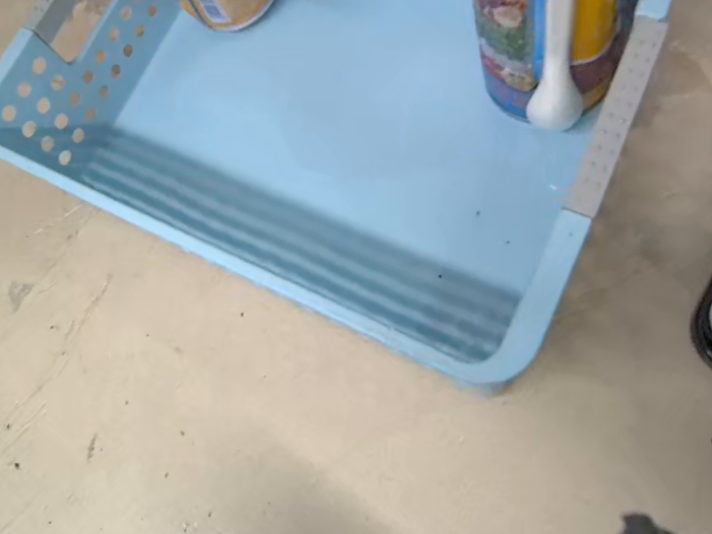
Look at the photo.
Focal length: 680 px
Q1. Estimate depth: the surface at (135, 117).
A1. 41.4 cm.

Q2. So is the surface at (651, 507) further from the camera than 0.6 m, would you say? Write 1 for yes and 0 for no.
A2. 0

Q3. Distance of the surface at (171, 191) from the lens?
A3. 38.9 cm.

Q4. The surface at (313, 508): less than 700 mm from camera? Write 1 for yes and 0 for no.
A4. 1

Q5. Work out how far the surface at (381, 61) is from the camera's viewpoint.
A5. 38.4 cm.

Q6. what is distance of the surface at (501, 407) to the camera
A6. 31.4 cm.

